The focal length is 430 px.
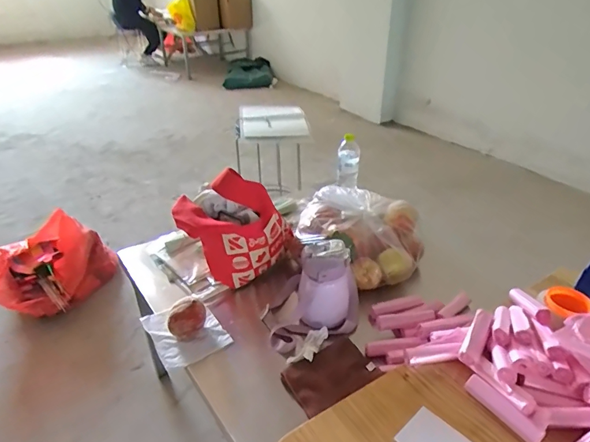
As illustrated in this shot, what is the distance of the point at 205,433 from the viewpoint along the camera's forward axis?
118.1 cm

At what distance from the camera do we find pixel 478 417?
66.9 centimetres

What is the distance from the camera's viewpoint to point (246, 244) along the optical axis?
950 millimetres

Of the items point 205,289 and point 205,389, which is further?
point 205,289

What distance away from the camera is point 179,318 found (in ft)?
2.844

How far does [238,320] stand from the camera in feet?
3.126

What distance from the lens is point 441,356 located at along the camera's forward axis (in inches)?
29.33

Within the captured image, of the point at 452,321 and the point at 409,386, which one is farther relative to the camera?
the point at 452,321

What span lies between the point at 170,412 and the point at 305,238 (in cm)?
69.8

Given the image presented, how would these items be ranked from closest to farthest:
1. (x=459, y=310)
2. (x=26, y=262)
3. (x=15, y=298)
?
(x=459, y=310) → (x=15, y=298) → (x=26, y=262)

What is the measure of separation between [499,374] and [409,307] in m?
0.266

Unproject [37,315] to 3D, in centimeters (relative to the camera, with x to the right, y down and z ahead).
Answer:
(-105.1, 38.8, 176.2)

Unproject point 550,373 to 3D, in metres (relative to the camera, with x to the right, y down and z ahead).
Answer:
(0.402, 0.240, 0.678)

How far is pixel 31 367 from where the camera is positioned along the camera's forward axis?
1574 millimetres

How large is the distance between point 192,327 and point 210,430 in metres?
0.469

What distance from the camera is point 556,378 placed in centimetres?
67.4

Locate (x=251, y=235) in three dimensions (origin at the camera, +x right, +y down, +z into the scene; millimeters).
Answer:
(-95, 32, 939)

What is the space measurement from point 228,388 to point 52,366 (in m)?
1.081

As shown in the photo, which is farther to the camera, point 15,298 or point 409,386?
point 15,298

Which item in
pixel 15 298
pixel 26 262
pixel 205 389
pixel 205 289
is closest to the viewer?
pixel 205 389

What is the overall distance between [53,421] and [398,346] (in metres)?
1.141

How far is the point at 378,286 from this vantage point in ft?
3.172

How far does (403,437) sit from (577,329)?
335mm
